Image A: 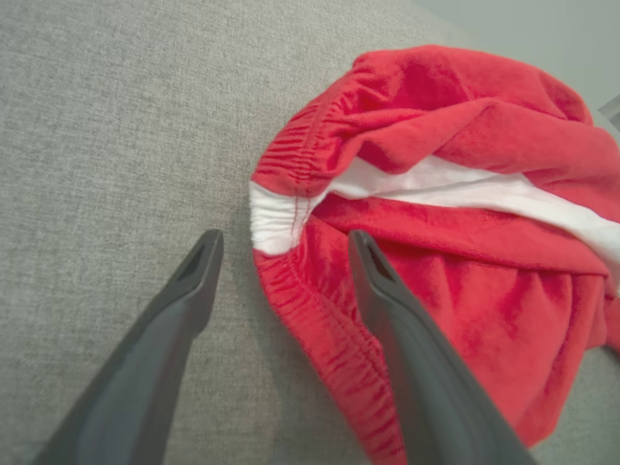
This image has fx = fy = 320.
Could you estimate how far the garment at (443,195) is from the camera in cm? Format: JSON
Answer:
{"value_cm": 13.9}
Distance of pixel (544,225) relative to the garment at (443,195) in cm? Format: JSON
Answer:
{"value_cm": 5.2}
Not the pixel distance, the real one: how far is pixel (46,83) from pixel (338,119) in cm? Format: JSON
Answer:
{"value_cm": 11.1}
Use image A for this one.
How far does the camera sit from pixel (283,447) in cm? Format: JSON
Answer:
{"value_cm": 10.6}
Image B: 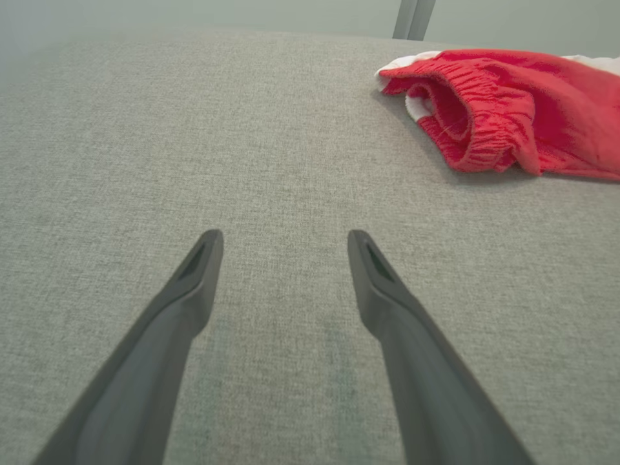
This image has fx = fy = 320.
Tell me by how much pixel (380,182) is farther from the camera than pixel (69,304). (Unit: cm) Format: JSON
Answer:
{"value_cm": 5.8}
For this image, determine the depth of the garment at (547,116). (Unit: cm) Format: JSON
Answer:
{"value_cm": 20.0}
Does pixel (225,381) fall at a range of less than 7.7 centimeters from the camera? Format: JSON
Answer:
{"value": false}
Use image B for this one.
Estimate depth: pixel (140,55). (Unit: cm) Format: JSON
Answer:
{"value_cm": 28.9}
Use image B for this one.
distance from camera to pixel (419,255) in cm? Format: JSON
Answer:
{"value_cm": 16.4}
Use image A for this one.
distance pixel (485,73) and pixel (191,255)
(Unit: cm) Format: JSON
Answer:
{"value_cm": 13.5}
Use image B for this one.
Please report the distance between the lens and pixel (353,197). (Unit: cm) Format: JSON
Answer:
{"value_cm": 18.2}
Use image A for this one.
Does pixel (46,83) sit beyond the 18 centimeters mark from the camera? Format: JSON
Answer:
{"value": false}
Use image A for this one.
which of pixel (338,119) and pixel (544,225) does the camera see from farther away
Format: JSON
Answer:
{"value": "pixel (544,225)"}
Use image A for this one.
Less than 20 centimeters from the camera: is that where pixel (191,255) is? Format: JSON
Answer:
{"value": true}
